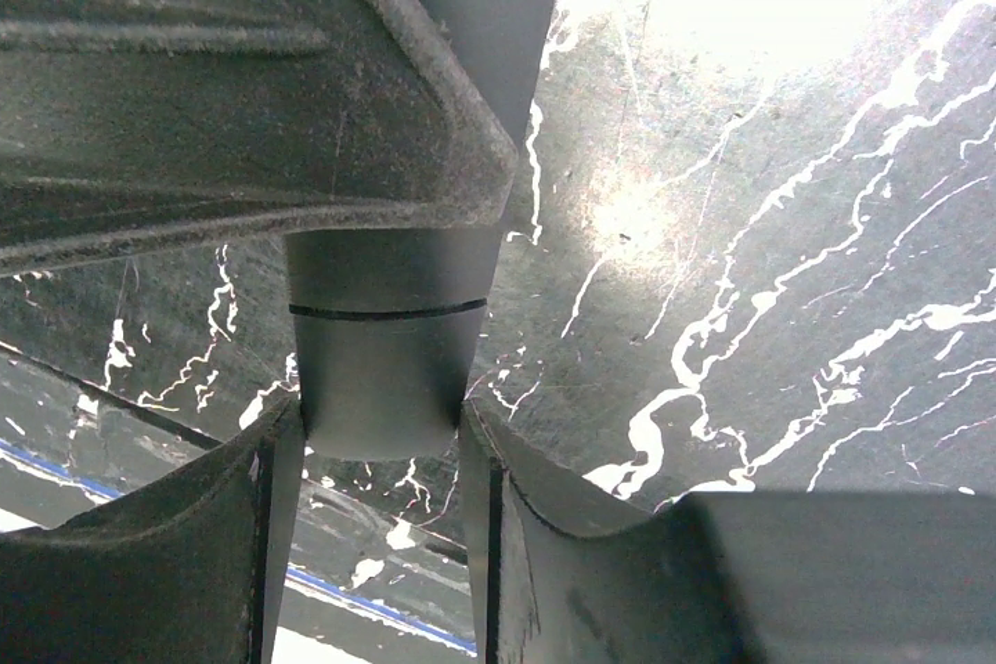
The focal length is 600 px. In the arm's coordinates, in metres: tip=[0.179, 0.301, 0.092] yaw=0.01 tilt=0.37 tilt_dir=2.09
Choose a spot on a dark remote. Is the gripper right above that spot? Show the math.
Dark remote: pixel (385, 374)
Where the gripper would land: (380, 409)
Error right in the image ≈ 0.005 m
Error up in the image ≈ 0.020 m
Image right, in the arm's axes = (cos(yaw), sin(yaw)) = (cos(0.01), sin(0.01)) = (1.000, 0.010)
Image up, in the arm's axes = (-sin(yaw), cos(yaw)) = (-0.010, 1.000)
Move = error right × image right + error up × image up = 0.005 × (1.000, 0.010) + 0.020 × (-0.010, 1.000) = (0.005, 0.020) m
New position = tip + move = (0.179, 0.301) + (0.005, 0.020) = (0.184, 0.321) m
Length of the move = √(0.005² + 0.020²) = 0.021 m
Lined up (within 0.02 m)? 0.021 ≥ 0.02, so no
